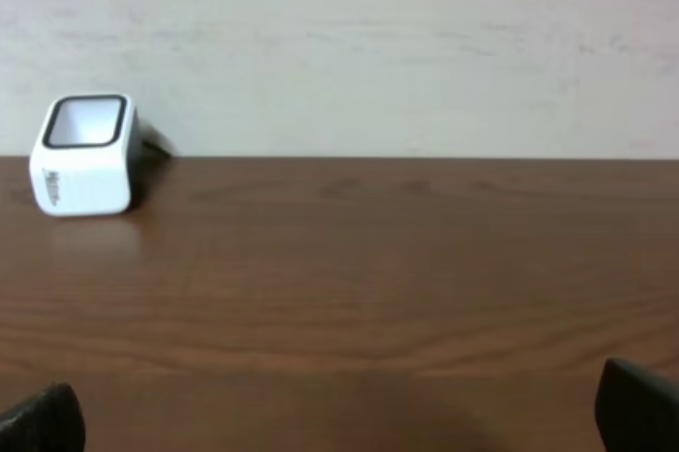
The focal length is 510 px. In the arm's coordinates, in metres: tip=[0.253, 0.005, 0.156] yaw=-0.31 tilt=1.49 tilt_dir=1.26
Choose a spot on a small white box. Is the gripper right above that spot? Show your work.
Small white box: pixel (87, 148)
Going straight down, the gripper lands: below the picture
Offset right in the picture ≈ -0.220 m
Offset up in the picture ≈ 0.372 m
Picture right, in the arm's axes = (cos(yaw), sin(yaw)) = (cos(-0.31), sin(-0.31)) = (0.952, -0.305)
Picture up, in the arm's axes = (-sin(yaw), cos(yaw)) = (0.305, 0.952)
Move = offset right * picture right + offset up * picture up = -0.220 * (0.952, -0.305) + 0.372 * (0.305, 0.952) = (-0.096, 0.421) m
Target = tip + move = (0.253, 0.005) + (-0.096, 0.421) = (0.157, 0.426) m
Length of the move = sqrt((-0.096)^2 + 0.421^2) = 0.432 m
Lined up (within 0.02 m)? 0.432 >= 0.02, so no
